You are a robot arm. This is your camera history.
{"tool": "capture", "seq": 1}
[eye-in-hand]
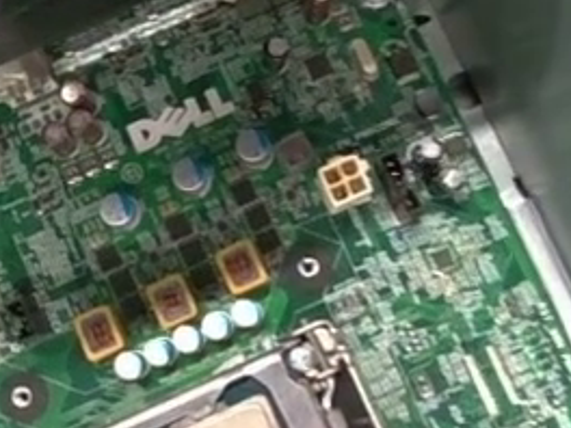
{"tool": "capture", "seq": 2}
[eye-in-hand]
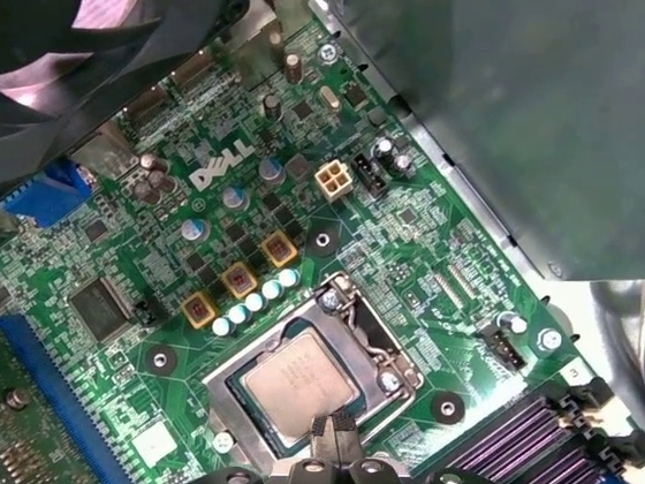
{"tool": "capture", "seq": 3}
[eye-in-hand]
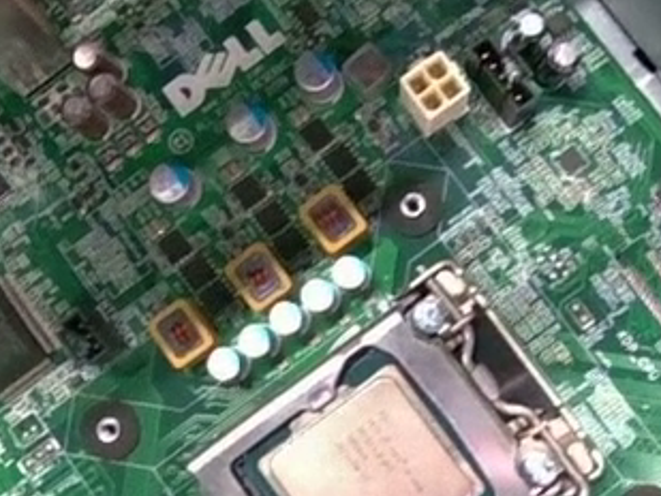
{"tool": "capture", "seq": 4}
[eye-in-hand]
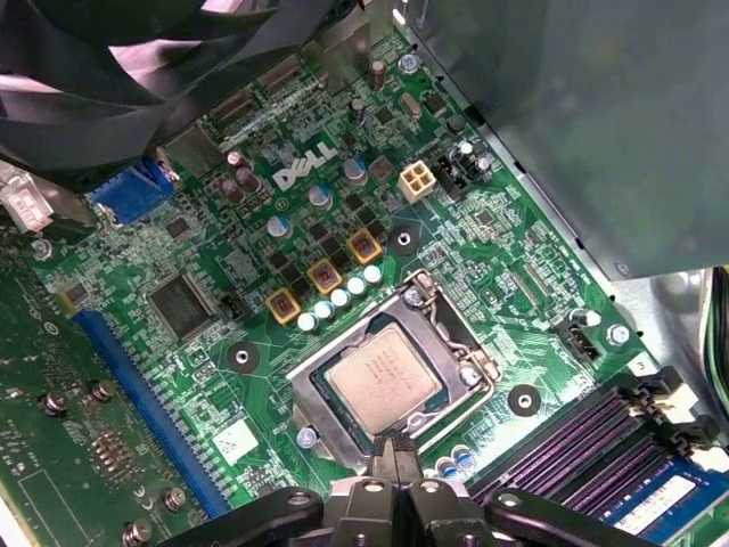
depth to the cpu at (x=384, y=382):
16 centimetres.
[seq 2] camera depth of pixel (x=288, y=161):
17 centimetres.
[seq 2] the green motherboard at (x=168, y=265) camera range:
17 centimetres.
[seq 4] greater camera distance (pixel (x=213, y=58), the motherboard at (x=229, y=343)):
The motherboard at (x=229, y=343).
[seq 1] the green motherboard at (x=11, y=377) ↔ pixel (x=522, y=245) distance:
13 centimetres.
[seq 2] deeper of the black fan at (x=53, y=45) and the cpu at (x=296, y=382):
The cpu.
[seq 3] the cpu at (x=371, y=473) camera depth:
16 centimetres.
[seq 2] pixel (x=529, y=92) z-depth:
11 centimetres.
